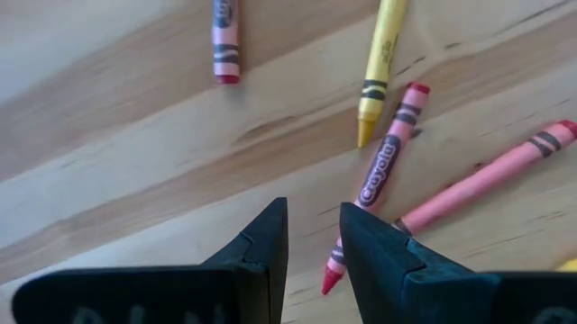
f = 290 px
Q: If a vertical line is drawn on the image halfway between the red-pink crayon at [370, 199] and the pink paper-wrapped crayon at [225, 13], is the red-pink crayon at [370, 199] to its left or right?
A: Right
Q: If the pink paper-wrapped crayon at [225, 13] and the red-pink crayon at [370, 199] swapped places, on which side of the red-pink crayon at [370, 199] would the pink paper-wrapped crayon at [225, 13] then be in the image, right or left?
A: Right
